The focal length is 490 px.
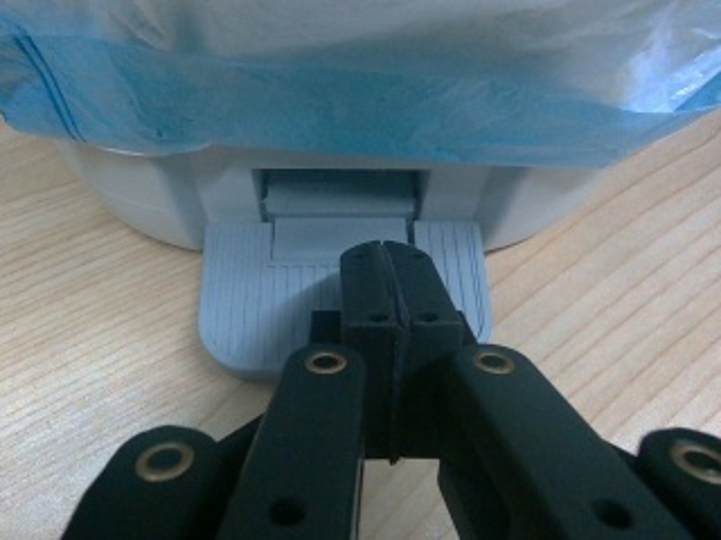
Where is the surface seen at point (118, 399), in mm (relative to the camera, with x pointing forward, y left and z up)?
(112, 57, -31)

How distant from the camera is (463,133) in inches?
3.40

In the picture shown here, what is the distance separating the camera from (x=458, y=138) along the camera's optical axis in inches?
3.42

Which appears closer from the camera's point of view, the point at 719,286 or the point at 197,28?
the point at 197,28

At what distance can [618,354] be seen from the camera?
0.123m

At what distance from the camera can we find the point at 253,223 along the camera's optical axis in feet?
0.403

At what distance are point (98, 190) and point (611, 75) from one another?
0.109 meters

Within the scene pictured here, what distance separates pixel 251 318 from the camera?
107mm

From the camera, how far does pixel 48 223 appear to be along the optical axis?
0.138 metres

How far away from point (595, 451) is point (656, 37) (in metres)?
0.060

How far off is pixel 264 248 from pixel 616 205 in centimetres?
10.6

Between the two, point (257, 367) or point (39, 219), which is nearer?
point (257, 367)

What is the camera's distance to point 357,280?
0.089 metres

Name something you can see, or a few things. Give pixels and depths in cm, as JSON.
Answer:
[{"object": "pedal", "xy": [246, 298], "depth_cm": 11.2}, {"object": "blue-bagged white bin", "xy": [152, 208], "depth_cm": 11.2}]

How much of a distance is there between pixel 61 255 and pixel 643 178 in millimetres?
175

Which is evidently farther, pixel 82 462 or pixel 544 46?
pixel 82 462

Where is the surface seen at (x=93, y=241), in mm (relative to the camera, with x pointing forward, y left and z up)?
(135, 76, 8)

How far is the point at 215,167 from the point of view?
0.103 meters
